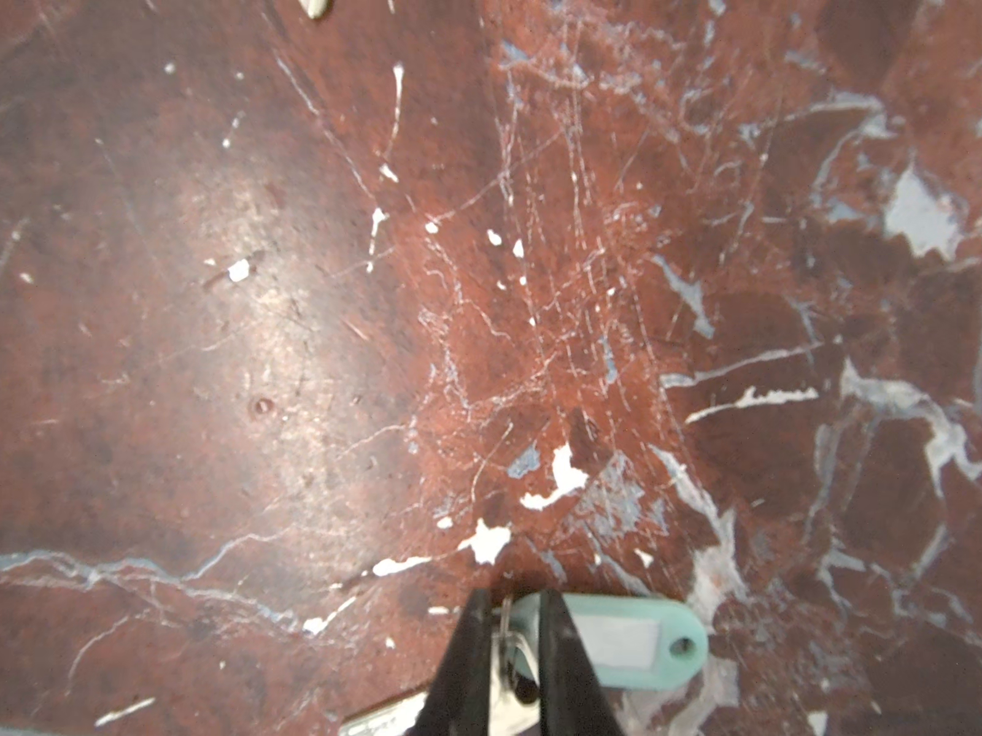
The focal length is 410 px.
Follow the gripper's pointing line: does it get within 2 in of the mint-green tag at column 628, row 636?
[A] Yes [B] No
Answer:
A
